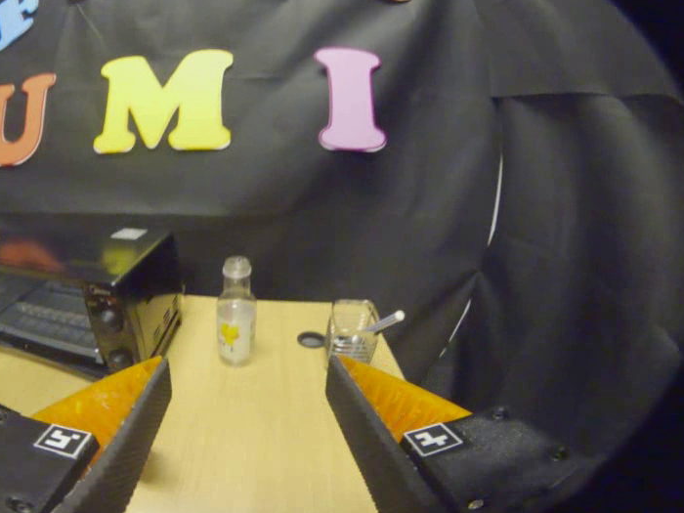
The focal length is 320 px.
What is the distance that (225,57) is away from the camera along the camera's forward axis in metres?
0.579

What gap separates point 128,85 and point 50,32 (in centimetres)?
39.1

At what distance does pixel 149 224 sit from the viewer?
0.661 metres

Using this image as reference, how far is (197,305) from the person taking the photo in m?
0.633

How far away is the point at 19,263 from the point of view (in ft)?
0.876

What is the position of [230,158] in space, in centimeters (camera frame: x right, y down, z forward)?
(-25.1, -26.1, 66.2)

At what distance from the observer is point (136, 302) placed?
339 millimetres

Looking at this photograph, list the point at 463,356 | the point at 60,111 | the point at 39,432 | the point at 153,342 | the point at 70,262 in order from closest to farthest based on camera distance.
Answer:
1. the point at 39,432
2. the point at 70,262
3. the point at 153,342
4. the point at 60,111
5. the point at 463,356

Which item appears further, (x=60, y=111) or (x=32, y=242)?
(x=60, y=111)

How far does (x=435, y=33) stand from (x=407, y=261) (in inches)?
29.17

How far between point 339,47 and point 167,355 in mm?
867

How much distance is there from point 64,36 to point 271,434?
1.152 meters

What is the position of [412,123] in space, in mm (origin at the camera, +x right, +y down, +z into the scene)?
(203, -368, 722)

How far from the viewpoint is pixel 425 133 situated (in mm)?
735

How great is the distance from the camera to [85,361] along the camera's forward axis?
33.4 cm

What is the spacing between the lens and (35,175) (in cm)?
51.1

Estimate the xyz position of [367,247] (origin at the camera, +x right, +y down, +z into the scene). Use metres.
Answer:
(0.068, -0.024, 0.801)

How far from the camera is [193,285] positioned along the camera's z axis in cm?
74.1

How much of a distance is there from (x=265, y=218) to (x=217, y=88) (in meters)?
0.386

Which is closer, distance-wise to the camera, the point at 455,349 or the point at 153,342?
the point at 153,342

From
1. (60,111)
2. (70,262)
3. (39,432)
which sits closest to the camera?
(39,432)

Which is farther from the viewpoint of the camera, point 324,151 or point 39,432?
point 324,151

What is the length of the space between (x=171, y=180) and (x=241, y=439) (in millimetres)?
644
